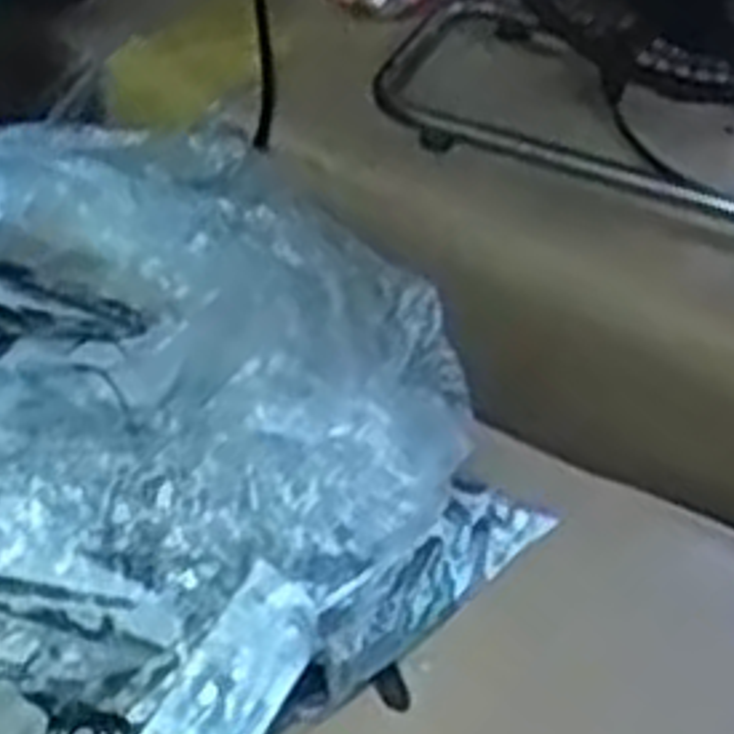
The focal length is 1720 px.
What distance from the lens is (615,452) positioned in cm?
87.9

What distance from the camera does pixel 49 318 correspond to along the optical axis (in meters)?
0.656

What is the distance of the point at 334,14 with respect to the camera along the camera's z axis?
985mm

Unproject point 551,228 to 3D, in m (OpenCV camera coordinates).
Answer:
(0.090, -0.068, 0.842)

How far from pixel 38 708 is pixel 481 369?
41.5 cm

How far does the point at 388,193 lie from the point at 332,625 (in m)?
0.364

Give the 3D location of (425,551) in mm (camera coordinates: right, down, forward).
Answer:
(21, 64, 609)

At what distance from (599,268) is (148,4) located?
321 mm

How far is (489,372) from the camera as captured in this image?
89.0 cm

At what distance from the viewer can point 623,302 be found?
2.686 ft

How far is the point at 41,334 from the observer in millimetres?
653

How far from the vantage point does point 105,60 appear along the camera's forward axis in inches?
37.46

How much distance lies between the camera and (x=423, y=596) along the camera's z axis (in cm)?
59.8

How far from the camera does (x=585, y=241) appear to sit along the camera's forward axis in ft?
2.754

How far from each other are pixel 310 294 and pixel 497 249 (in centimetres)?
23.2

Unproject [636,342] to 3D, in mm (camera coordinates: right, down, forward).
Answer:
(130, -12, 829)
